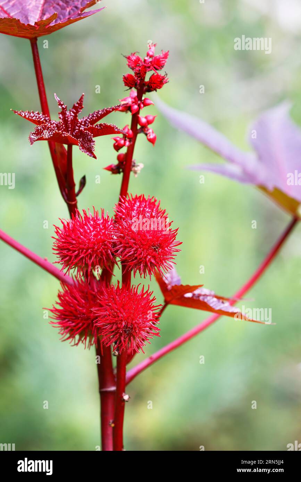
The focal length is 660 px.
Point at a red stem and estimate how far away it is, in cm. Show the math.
Position in the image: (106, 278)
Edge pixels: (115, 449), (141, 82)
Size in the image = sqrt((141 - 115)^2 + (449 - 82)^2) = 368 px
Physical size ≈ 14.0 cm
Depth = focal length * physical size / size in the image = 660 * 14.0 / 368 = 25.1 cm
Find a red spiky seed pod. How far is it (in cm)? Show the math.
Position in the image: (144, 235)
Edge pixels: (131, 195), (160, 272)
Size in the image = sqrt((160 - 131)^2 + (272 - 195)^2) = 82 px
Physical size ≈ 2.9 cm
Depth = focal length * physical size / size in the image = 660 * 2.9 / 82 = 23.3 cm
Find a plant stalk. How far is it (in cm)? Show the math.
Position in the image: (106, 395)
Edge pixels: (99, 340), (108, 450)
Size in the image = sqrt((108 - 99)^2 + (450 - 340)^2) = 110 px
Physical size ≈ 4.6 cm
Depth = focal length * physical size / size in the image = 660 * 4.6 / 110 = 27.6 cm
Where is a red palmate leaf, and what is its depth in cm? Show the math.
Position in the image: (70, 128)
Edge pixels: (13, 111), (125, 132)
Size in the image = sqrt((125 - 13)^2 + (132 - 111)^2) = 114 px
Physical size ≈ 4.0 cm
Depth = focal length * physical size / size in the image = 660 * 4.0 / 114 = 23.2 cm
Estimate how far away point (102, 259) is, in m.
0.239
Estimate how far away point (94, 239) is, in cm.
23.3
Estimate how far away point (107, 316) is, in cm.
23.5
